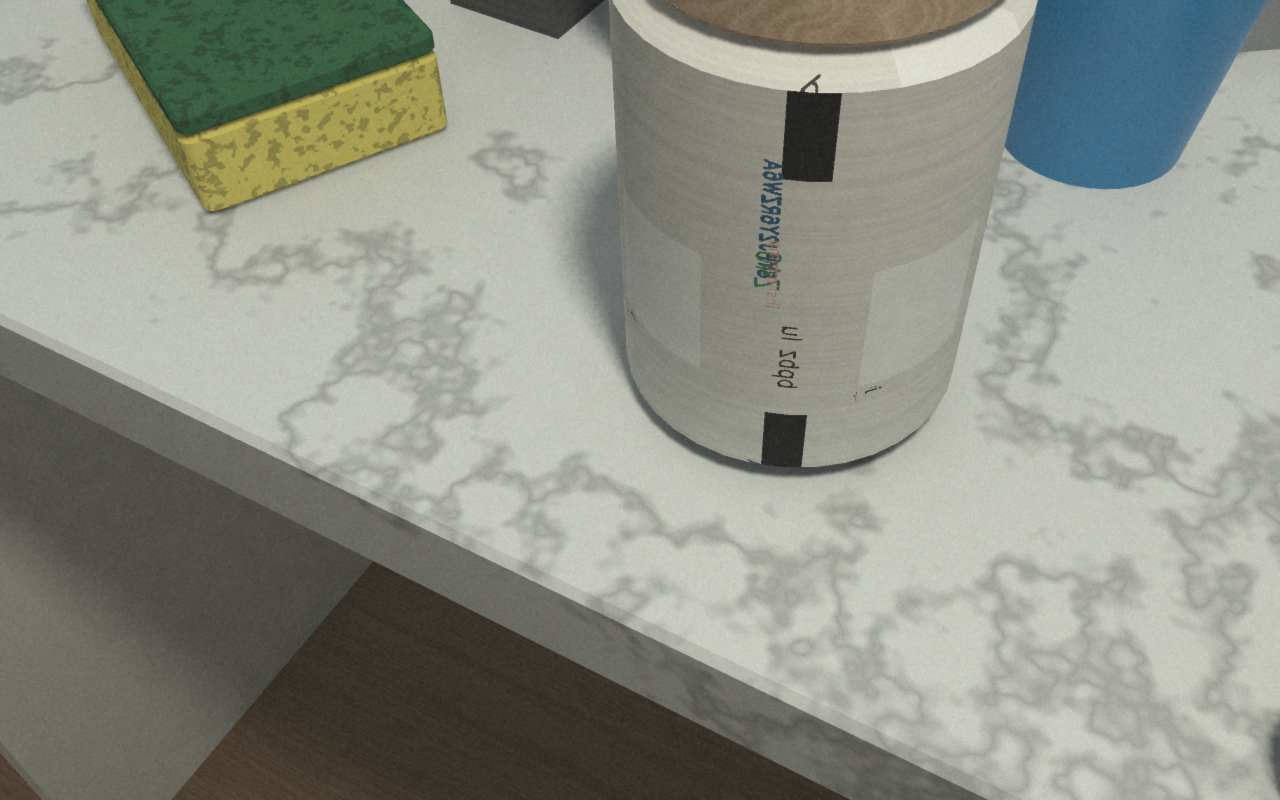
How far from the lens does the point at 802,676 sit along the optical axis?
24.2cm

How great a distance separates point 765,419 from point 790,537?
0.086ft

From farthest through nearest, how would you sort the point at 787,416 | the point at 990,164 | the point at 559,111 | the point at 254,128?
1. the point at 559,111
2. the point at 254,128
3. the point at 787,416
4. the point at 990,164

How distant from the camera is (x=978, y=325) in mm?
305

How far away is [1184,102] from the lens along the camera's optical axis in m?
0.315

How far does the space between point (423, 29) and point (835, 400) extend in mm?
167

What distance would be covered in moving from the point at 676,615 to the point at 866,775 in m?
0.048

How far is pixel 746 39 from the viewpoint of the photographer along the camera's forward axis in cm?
20.1

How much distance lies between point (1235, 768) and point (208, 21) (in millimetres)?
310

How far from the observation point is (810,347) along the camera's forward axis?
9.52 inches

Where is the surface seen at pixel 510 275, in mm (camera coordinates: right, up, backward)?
(-33, 32, -322)

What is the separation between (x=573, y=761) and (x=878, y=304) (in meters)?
0.762

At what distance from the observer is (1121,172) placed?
1.093 feet

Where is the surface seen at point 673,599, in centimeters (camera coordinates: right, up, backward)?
(0.7, -4.1, -25.5)

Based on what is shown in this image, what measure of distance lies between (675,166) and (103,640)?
2.282 feet

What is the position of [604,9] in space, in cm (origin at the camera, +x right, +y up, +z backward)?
(-1.2, 12.7, -40.6)

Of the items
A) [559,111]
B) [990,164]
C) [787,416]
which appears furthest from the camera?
[559,111]

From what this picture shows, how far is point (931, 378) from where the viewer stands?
26.5cm

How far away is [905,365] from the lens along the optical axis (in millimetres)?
253

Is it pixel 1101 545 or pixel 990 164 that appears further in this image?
pixel 1101 545

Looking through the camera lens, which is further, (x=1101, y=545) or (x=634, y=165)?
(x=1101, y=545)

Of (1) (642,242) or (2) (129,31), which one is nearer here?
(1) (642,242)

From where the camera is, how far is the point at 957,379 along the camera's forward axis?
293mm
